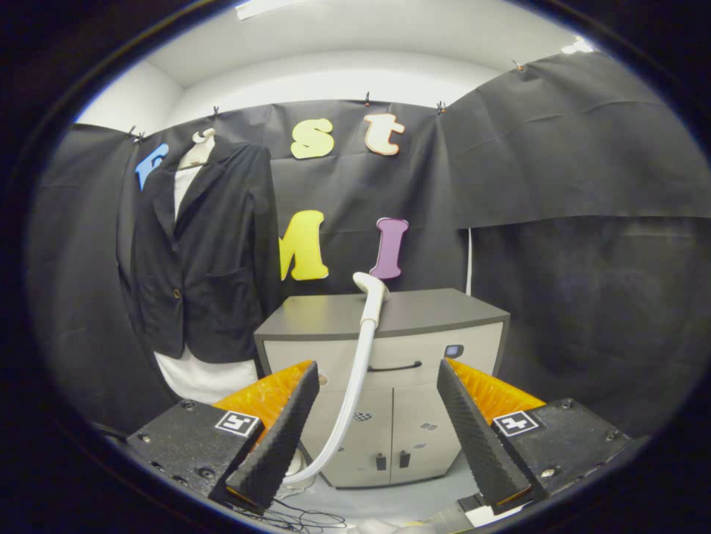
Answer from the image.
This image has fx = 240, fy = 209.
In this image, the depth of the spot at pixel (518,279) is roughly 715 mm.
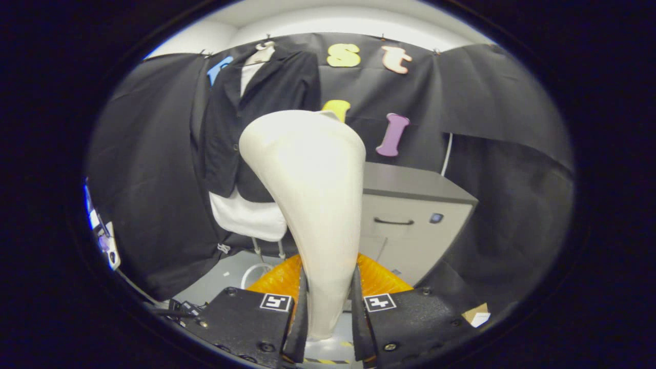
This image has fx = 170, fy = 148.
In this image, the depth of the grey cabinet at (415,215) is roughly 409 mm.
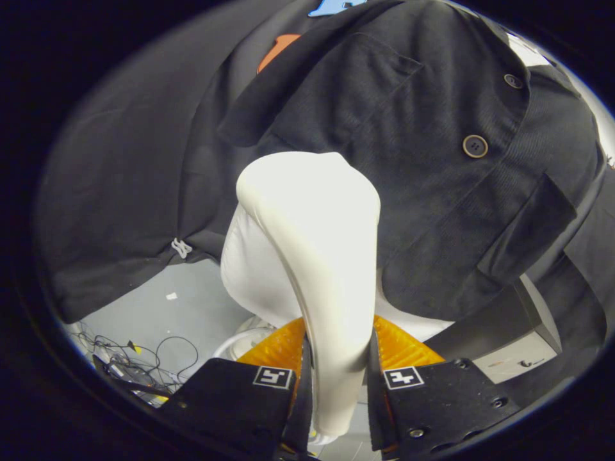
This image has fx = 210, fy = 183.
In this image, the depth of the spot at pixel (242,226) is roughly 205 mm.
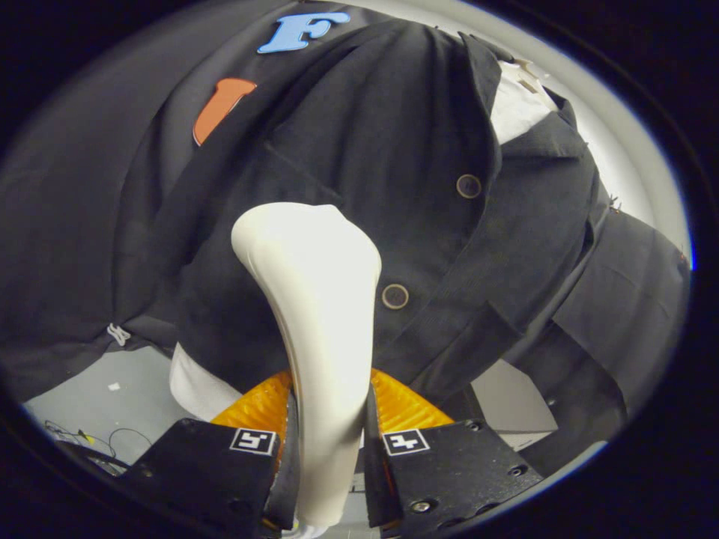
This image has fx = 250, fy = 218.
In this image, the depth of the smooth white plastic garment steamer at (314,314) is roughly 105 mm.
